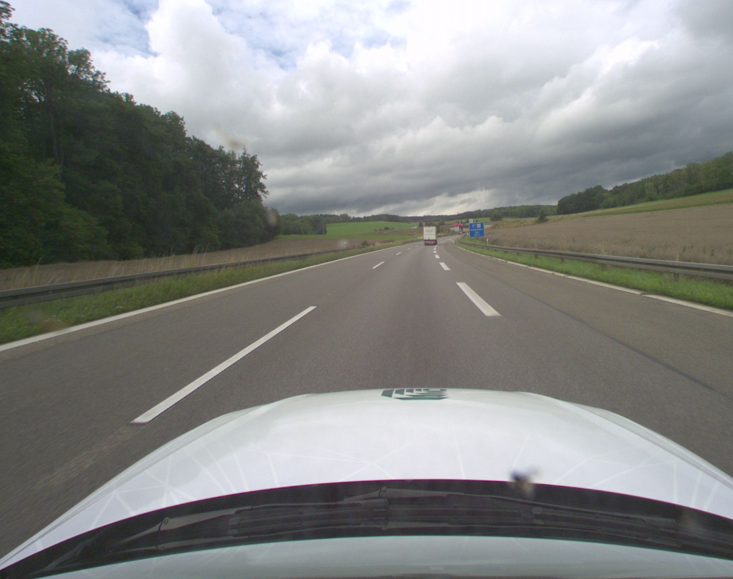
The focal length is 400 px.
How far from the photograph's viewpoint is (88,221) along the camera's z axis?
6012 cm

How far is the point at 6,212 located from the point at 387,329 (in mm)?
56308

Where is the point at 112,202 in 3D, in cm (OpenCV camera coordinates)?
(-3885, -1374, 6543)

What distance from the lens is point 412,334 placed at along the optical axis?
6.47 metres

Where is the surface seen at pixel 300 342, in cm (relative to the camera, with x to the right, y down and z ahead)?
(-93, 75, 622)

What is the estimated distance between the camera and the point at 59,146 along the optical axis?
6149 cm

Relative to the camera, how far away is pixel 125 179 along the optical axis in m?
68.4

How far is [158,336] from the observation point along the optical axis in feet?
23.3

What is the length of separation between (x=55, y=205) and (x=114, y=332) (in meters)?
55.1

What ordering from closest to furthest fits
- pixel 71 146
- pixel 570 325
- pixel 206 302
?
1. pixel 570 325
2. pixel 206 302
3. pixel 71 146

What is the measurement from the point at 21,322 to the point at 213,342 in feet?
12.4

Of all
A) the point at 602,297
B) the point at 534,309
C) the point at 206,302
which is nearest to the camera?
the point at 534,309

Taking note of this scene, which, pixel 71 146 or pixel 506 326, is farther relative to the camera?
pixel 71 146

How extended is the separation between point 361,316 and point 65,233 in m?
61.6

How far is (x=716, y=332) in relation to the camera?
224 inches

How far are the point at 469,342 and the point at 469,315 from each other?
6.81 ft

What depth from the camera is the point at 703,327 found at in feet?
19.7

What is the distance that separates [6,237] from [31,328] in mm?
52724

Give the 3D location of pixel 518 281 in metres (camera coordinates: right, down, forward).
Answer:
(5.27, -0.27, 13.21)

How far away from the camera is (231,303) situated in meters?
10.4

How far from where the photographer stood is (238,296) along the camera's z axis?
455 inches

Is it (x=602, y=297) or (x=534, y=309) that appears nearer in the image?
(x=534, y=309)

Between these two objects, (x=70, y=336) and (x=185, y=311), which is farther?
(x=185, y=311)
